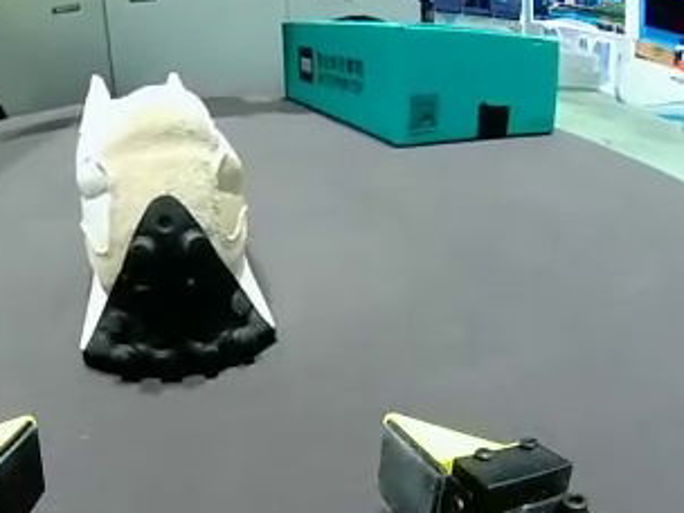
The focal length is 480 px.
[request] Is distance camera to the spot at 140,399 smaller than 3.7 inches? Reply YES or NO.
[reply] NO
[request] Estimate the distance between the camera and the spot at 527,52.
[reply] 22.5 inches
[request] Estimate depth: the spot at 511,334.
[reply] 9.5 inches
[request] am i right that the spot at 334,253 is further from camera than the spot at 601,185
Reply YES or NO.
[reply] NO
